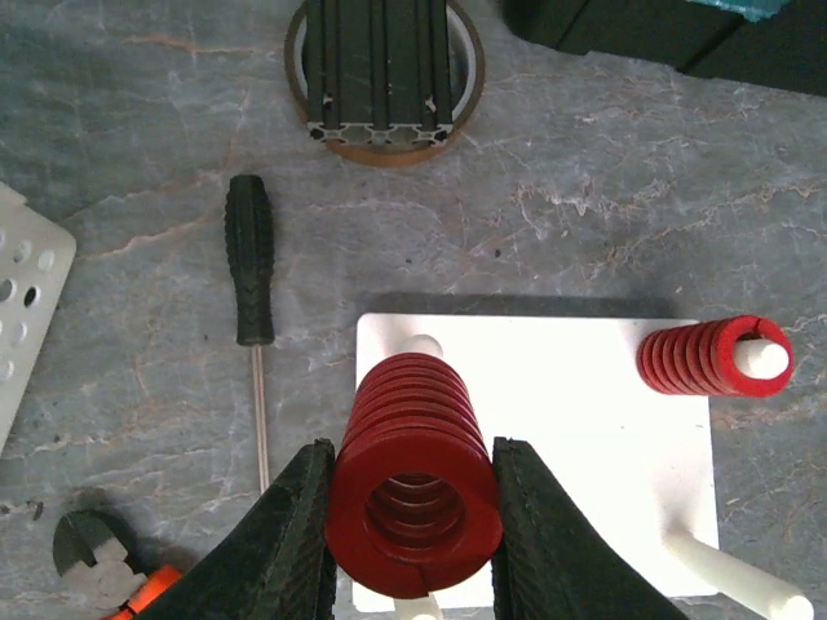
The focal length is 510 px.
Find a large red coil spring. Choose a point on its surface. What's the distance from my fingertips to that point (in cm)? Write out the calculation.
Where the fingertips would meet: pixel (446, 504), depth: about 9.5 cm
Large red coil spring: pixel (415, 526), depth: about 9.7 cm
Forward = object depth - fingertip depth = 9.7 - 9.5 = 0.2 cm
Right of the fingertips: about -0.6 cm
Down from the fingertips: about 0.4 cm
Straight-line distance = sqrt(forward^2 + right^2 + down^2) = sqrt(0.2^2 + (-0.6)^2 + 0.4^2) = 0.7 cm
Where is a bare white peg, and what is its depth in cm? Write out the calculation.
Location: (763, 593)
Edges: (729, 596), (745, 563)
Size in the image = sqrt((745 - 729)^2 + (596 - 563)^2) = 37 px
Physical size: about 1.3 cm
Depth = focal length * physical size / size in the image = 510 * 1.3 / 37 = 17.9 cm
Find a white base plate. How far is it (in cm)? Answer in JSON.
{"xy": [556, 384], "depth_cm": 22.3}
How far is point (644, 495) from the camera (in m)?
0.224
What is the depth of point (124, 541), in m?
0.203
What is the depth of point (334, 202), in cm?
23.3
